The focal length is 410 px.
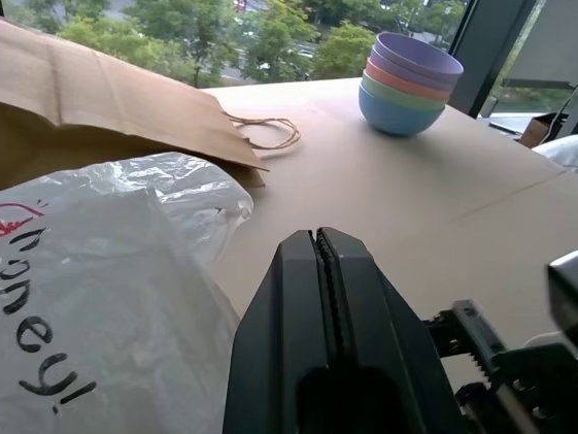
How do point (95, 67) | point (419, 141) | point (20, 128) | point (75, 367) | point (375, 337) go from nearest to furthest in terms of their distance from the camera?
point (375, 337) → point (75, 367) → point (20, 128) → point (95, 67) → point (419, 141)

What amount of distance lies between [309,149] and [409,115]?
151 mm

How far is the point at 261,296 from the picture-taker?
74mm

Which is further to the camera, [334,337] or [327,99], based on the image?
[327,99]

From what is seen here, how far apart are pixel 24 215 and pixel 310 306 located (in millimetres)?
131

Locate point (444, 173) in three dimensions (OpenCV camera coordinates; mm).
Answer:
(200, -56, 531)

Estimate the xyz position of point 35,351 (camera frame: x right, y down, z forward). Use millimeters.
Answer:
(-67, 35, 104)

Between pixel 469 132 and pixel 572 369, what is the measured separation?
1.917ft

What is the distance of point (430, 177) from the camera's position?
20.31 inches

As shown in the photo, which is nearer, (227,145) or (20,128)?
(20,128)

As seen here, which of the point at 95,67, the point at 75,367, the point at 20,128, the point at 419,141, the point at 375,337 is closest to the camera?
the point at 375,337

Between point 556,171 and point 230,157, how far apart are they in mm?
501

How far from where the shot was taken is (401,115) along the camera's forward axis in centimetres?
54.7

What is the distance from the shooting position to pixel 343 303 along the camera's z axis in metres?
0.07

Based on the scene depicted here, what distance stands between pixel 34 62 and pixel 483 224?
18.59 inches

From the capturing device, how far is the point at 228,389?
0.06m

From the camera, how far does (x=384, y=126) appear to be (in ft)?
1.86

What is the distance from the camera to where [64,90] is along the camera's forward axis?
13.12 inches

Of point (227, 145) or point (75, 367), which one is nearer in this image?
point (75, 367)

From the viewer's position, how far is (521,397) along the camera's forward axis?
141 millimetres

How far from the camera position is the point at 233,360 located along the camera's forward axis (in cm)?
6.3

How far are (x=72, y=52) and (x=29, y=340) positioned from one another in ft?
1.25

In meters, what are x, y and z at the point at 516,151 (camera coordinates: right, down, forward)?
(0.355, -0.103, 0.643)
